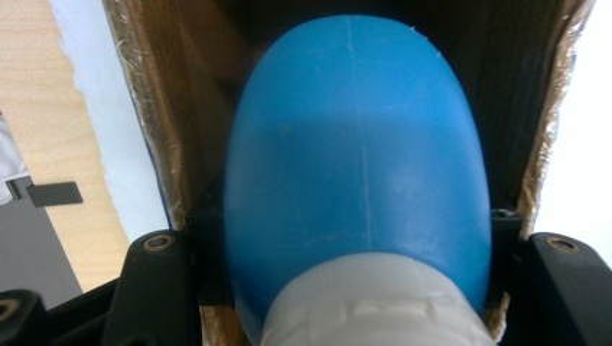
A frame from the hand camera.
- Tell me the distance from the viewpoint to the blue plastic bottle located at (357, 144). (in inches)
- about 2.6 inches
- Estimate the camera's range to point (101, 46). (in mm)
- about 222 millimetres
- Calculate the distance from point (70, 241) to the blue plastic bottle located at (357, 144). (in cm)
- about 34.7 centimetres
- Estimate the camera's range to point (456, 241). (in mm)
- about 66 millimetres
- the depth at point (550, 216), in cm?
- about 27.2 centimetres
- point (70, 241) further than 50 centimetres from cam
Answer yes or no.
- no
